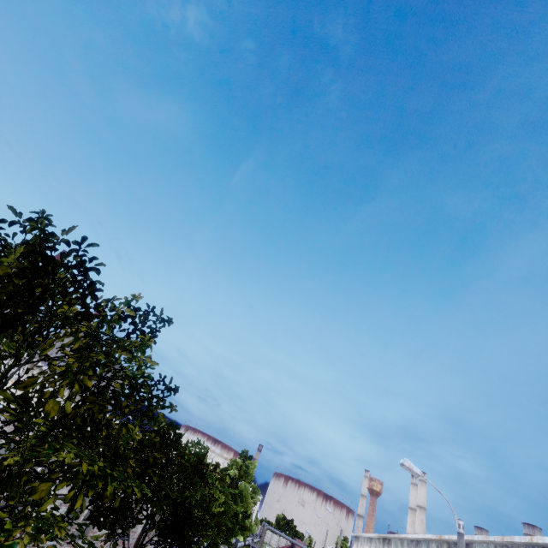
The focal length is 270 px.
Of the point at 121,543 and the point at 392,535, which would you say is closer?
the point at 121,543

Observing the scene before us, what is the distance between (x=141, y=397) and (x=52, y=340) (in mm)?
1538

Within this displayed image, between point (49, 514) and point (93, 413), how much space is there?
1182 mm

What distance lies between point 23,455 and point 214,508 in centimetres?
1342

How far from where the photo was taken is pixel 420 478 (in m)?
78.4

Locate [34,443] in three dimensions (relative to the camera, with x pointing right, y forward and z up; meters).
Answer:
(-2.82, 3.23, -2.00)

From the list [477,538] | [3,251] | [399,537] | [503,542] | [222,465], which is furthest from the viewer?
[222,465]

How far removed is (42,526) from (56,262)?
3329 mm

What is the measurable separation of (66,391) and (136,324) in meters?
43.1

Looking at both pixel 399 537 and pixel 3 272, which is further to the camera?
pixel 399 537

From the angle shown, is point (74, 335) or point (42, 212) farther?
point (42, 212)

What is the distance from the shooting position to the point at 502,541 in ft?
46.8

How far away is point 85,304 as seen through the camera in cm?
406

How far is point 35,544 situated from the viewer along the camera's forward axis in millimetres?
4160

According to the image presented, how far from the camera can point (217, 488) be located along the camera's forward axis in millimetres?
11500

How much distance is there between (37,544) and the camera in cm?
418

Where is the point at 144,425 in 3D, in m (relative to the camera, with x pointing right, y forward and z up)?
(-3.23, 6.83, -3.77)

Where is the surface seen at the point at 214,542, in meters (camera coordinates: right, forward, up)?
(-3.98, 18.31, -17.94)

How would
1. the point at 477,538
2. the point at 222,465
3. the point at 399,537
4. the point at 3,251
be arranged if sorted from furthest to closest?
the point at 222,465, the point at 399,537, the point at 477,538, the point at 3,251

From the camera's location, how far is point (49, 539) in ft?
13.0

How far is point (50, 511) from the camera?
3.68 metres

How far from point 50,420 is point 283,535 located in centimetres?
8022

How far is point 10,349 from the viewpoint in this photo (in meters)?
3.33
